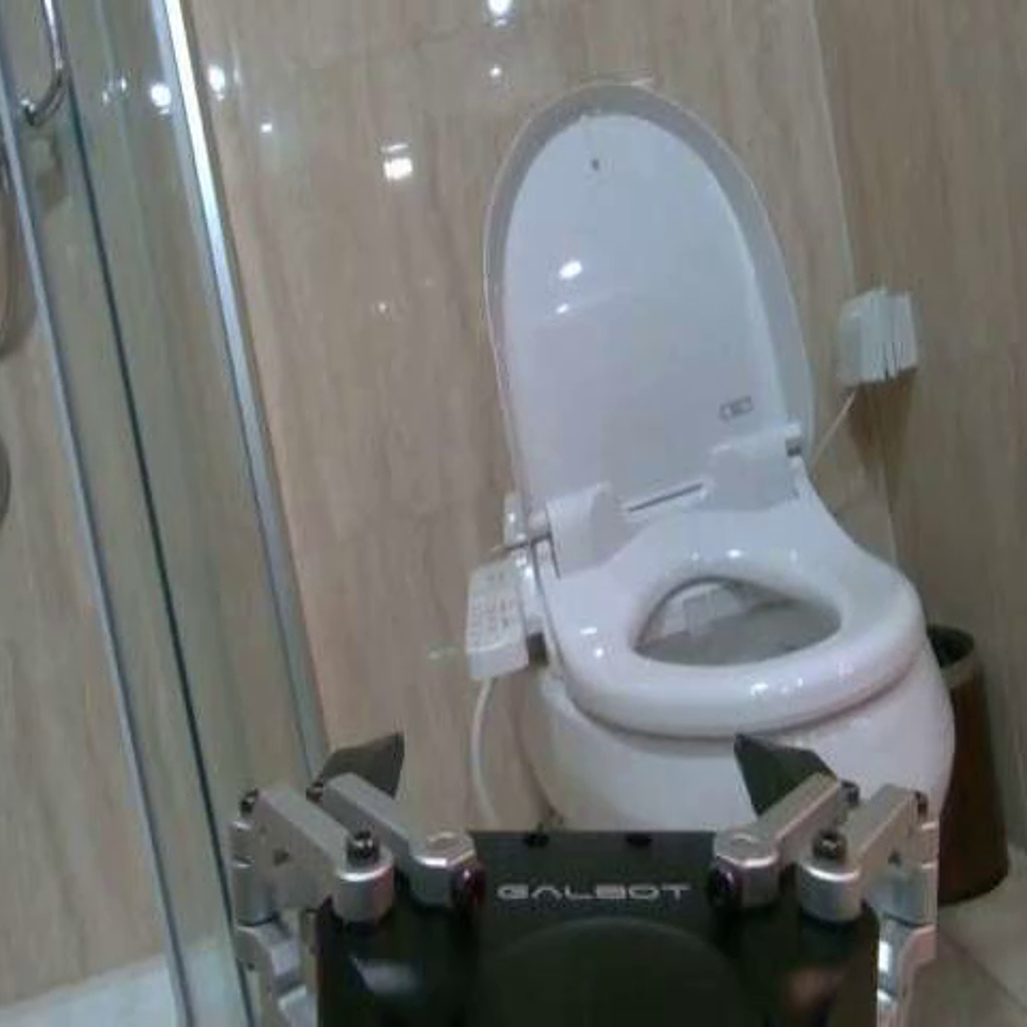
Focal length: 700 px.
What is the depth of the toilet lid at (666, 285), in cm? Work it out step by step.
Physical size ≈ 39.0 cm
Edge pixels: (490, 319), (782, 263)
Apparent size = √((782 - 490)² + (319 - 263)²) = 297 px
Depth = focal length × physical size / apparent size = 700 × 39.0 / 297 = 91.9 cm
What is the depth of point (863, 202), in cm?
119.3
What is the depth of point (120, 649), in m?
0.734
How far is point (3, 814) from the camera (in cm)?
113.1
